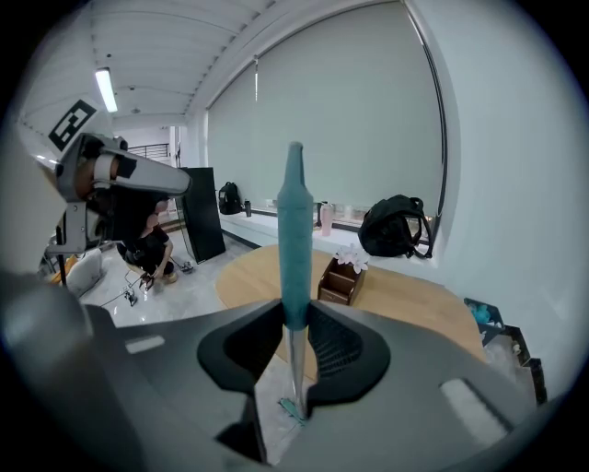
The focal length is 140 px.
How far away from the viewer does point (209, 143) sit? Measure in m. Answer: 2.17 m, roughly.
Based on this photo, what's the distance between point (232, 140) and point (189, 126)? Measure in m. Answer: Best guess: 2.15 m.
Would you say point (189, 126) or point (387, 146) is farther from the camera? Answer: Point (189, 126) is the more distant one.
